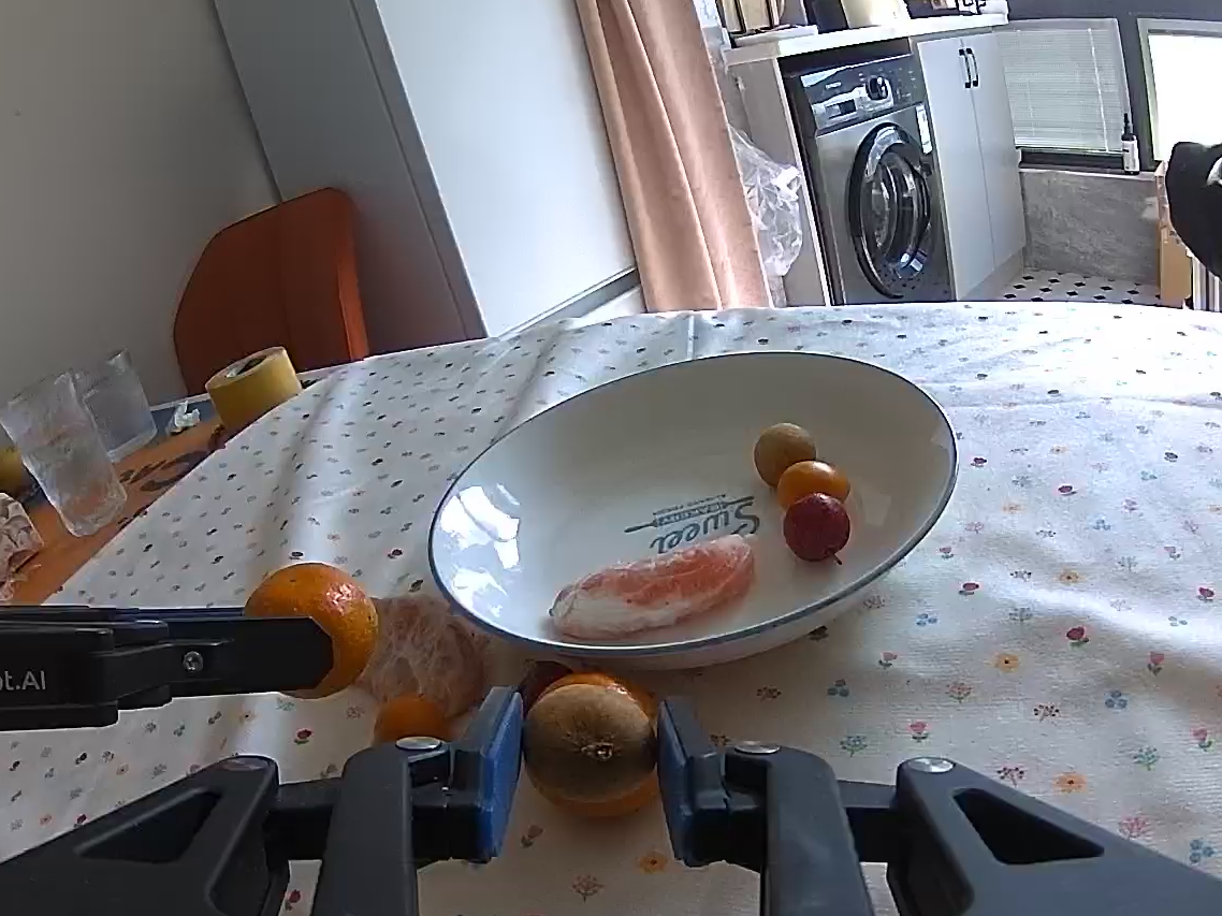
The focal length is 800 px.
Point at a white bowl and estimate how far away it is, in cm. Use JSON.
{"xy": [639, 465], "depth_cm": 37.5}
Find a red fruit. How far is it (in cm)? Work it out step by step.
Location: (818, 523)
Endpoints: (786, 541), (847, 511)
Span in pixels = √((847 − 786)² + (541 − 511)²) = 68 px
True span ≈ 2.4 cm
Distance = focal length × true span / span in pixels = 800 × 2.4 / 68 = 28.2 cm
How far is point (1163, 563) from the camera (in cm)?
23.2
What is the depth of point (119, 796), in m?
0.283
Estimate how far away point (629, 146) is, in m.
1.212
